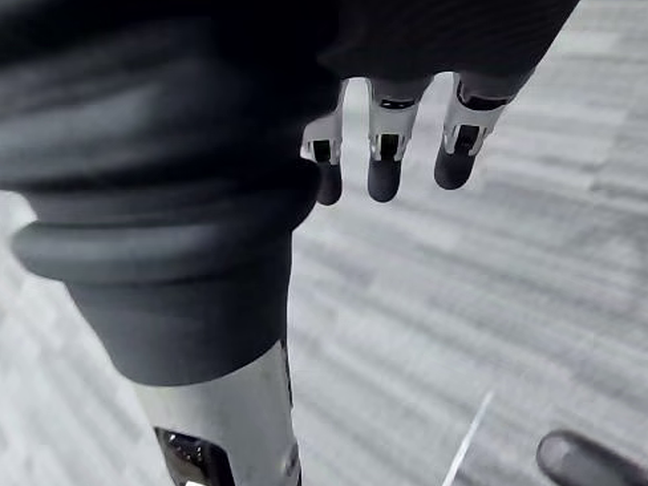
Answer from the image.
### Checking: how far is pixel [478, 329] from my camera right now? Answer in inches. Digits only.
22.2

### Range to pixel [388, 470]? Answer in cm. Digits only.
55.9

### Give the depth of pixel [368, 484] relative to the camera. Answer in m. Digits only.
0.566

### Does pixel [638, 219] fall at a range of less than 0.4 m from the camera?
No.

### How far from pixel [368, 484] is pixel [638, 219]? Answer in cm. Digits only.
51.3

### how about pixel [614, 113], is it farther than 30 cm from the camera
Yes.

